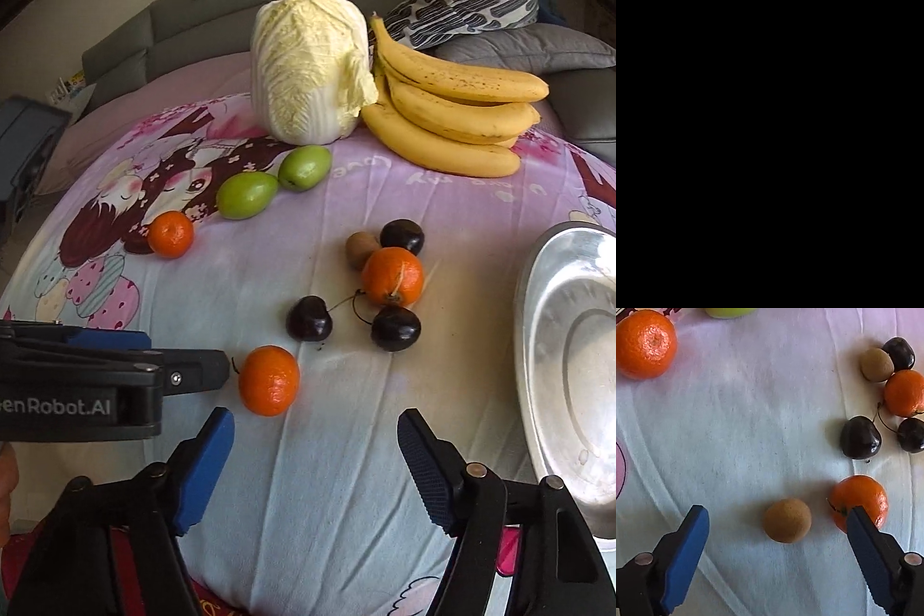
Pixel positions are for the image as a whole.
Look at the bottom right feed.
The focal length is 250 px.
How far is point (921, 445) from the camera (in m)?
0.164
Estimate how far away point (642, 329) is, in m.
0.108
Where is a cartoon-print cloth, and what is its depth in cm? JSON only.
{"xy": [736, 409], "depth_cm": 14.8}
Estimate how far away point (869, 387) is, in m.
0.177
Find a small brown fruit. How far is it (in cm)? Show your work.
Pixel: (788, 520)
Edges: (762, 528), (811, 514)
Size in pixels = √((811 - 762)² + (528 - 514)²) = 51 px
True size ≈ 2.8 cm
Distance from the camera = focal length × true size / size in pixels = 250 × 2.8 / 51 = 13.7 cm
